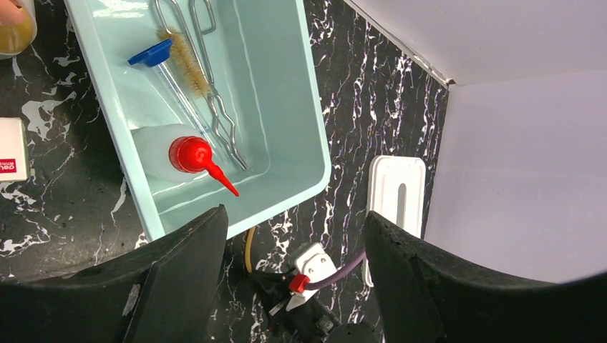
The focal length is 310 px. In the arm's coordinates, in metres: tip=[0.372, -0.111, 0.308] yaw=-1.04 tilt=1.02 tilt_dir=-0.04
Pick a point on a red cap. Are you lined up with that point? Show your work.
Red cap: pixel (190, 153)
Spot straight below the gripper: (160, 179)
Offset right in the picture ≈ 0.010 m
Offset up in the picture ≈ 0.025 m
Picture right, in the arm's axes = (cos(yaw), sin(yaw)) = (cos(-1.04), sin(-1.04)) = (0.506, -0.862)
Picture up, in the arm's axes = (-sin(yaw), cos(yaw)) = (0.862, 0.506)
Move = offset right · picture right + offset up · picture up = 0.010 · (0.506, -0.862) + 0.025 · (0.862, 0.506) = (0.027, 0.004) m
Goal = tip + move = (0.372, -0.111) + (0.027, 0.004) = (0.399, -0.107) m
Distance to move = √(0.027² + 0.004²) = 0.027 m
Lined up (within 0.02 m)? 0.027 ≥ 0.02, so no
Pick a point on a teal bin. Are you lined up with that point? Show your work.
Teal bin: pixel (258, 43)
Spot straight below the gripper: (160, 179)
Offset right in the picture ≈ 0.129 m
Offset up in the picture ≈ 0.161 m
Picture right, in the arm's axes = (cos(yaw), sin(yaw)) = (cos(-1.04), sin(-1.04)) = (0.506, -0.862)
Picture up, in the arm's axes = (-sin(yaw), cos(yaw)) = (0.862, 0.506)
Move = offset right · picture right + offset up · picture up = 0.129 · (0.506, -0.862) + 0.161 · (0.862, 0.506) = (0.204, -0.030) m
Goal = tip + move = (0.372, -0.111) + (0.204, -0.030) = (0.576, -0.141) m
Distance to move = √(0.204² + (-0.030)²) = 0.206 m
Lined up (within 0.02 m)? 0.206 ≥ 0.02, so no
